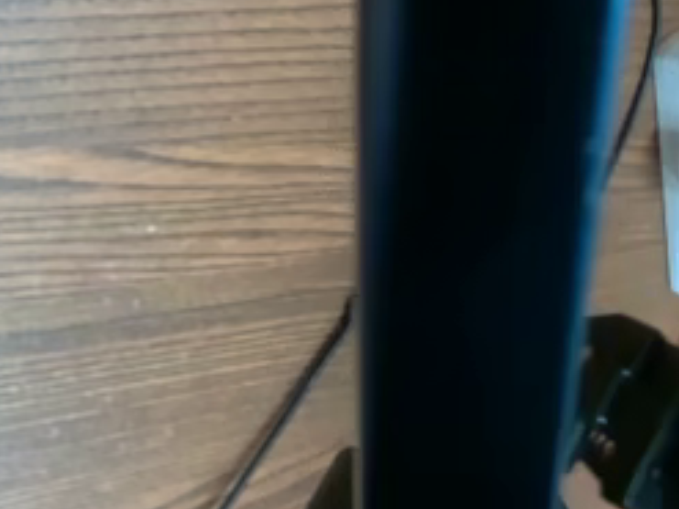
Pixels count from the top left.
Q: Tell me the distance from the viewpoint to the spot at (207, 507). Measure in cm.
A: Depth: 45.1 centimeters.
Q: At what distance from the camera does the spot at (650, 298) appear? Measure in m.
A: 0.646 meters.
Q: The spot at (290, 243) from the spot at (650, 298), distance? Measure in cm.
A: Best guess: 33.7 centimeters.
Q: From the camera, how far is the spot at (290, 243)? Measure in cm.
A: That's 42.4 centimeters.
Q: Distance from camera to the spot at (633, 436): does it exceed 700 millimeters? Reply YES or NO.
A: NO
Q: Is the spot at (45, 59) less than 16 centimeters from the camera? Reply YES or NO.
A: NO
